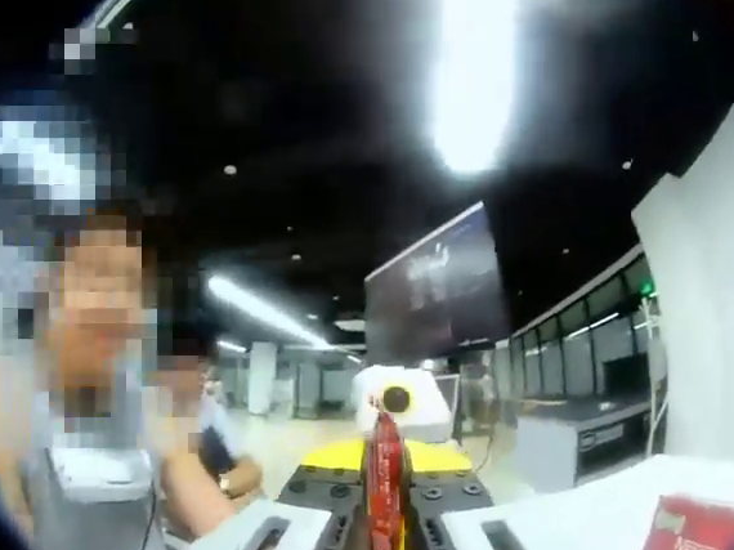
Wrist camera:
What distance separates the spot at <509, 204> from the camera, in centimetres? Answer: About 209.2 centimetres
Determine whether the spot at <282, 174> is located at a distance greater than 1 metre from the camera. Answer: Yes
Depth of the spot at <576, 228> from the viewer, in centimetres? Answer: About 214.0 centimetres
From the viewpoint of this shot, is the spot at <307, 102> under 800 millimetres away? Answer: No
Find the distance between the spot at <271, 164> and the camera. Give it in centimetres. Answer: About 190.6 centimetres
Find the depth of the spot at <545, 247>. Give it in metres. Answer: About 2.519 metres
